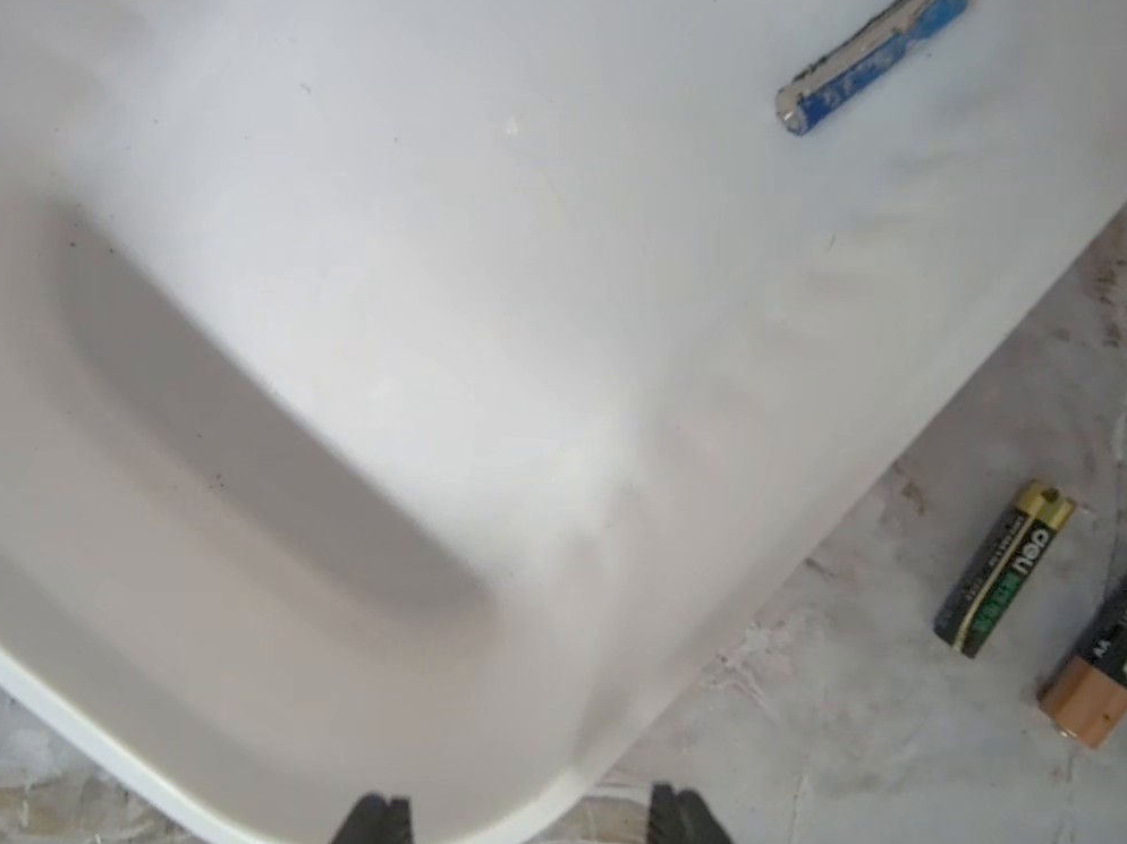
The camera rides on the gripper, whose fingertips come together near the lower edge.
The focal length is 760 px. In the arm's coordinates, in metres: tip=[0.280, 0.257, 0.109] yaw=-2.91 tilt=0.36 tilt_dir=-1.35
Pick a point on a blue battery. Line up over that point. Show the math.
Blue battery: pixel (872, 52)
Where the gripper would land: (536, 584)
Gap right in the picture ≈ 0.073 m
Gap up in the picture ≈ 0.115 m
Picture right, in the arm's axes = (cos(yaw), sin(yaw)) = (cos(-2.91), sin(-2.91)) = (-0.973, -0.230)
Picture up, in the arm's axes = (-sin(yaw), cos(yaw)) = (0.230, -0.973)
Move = gap right × picture right + gap up × picture up = 0.073 × (-0.973, -0.230) + 0.115 × (0.230, -0.973) = (-0.045, -0.129) m
New position = tip + move = (0.280, 0.257) + (-0.045, -0.129) = (0.235, 0.128) m
Distance to move = √((-0.045)² + (-0.129)²) = 0.137 m
Already lined up (within 0.02 m)? 0.137 ≥ 0.02, so no
